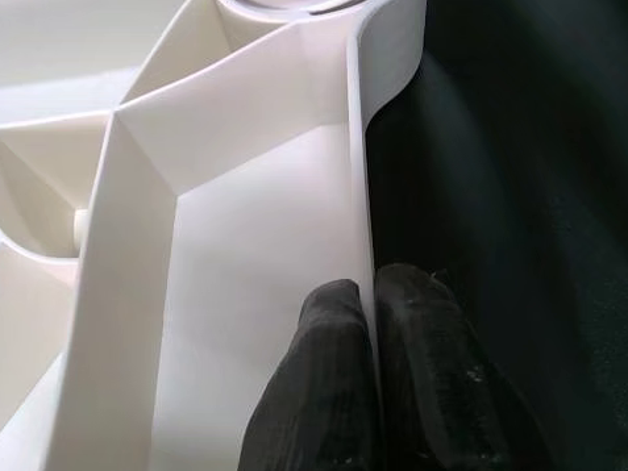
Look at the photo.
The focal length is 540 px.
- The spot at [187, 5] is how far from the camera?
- 16.4 cm
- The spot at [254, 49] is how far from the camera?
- 14.1 cm
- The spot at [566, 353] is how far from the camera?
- 11.3 cm
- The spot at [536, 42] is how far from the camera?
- 16.2 cm
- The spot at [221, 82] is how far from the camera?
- 14.5 cm
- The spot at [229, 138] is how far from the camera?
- 15.7 cm
